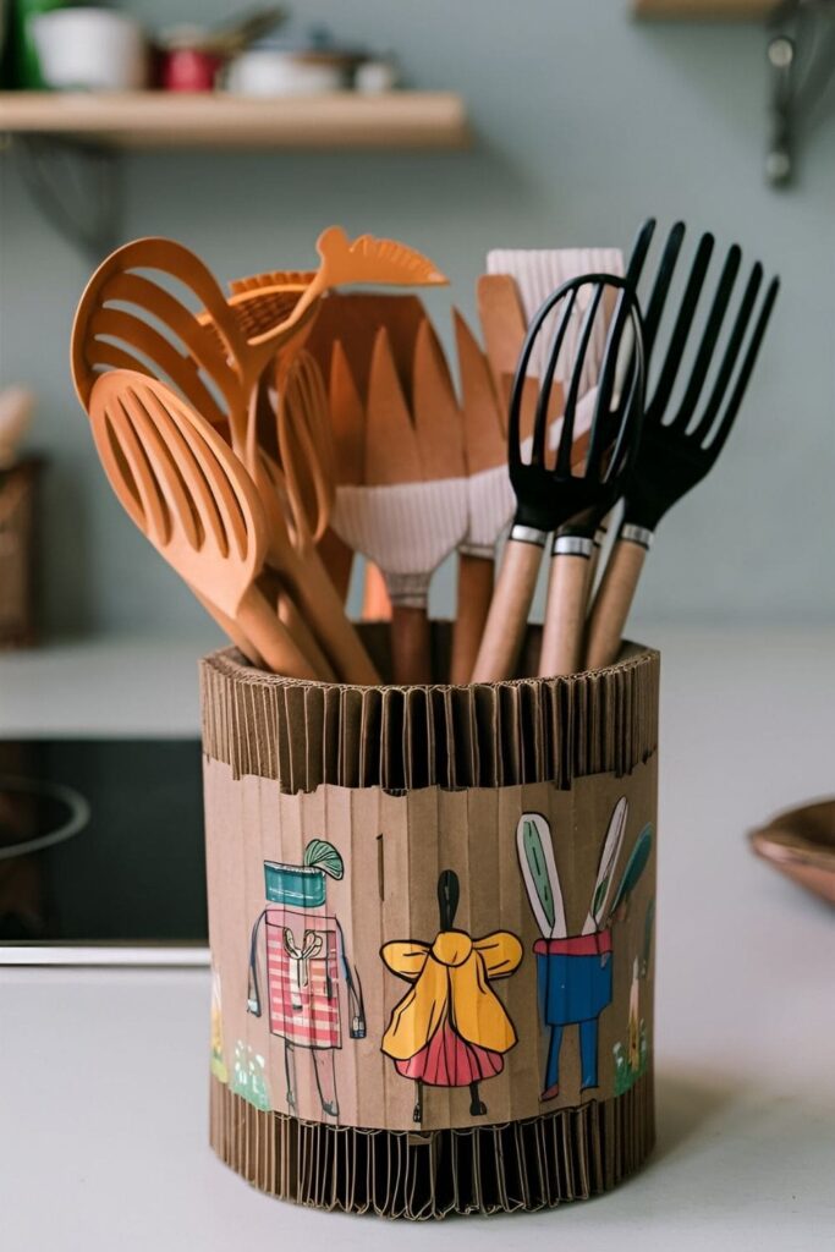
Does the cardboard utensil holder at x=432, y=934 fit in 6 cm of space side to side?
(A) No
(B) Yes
(A) No
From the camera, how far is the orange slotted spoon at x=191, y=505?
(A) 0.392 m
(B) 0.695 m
(B) 0.695 m
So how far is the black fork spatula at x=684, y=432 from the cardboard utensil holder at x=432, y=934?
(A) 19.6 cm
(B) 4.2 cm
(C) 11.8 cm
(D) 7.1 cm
(A) 19.6 cm
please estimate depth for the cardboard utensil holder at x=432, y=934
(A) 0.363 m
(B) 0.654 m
(B) 0.654 m
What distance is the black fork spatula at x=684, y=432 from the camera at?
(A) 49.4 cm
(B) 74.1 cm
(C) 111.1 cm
(B) 74.1 cm
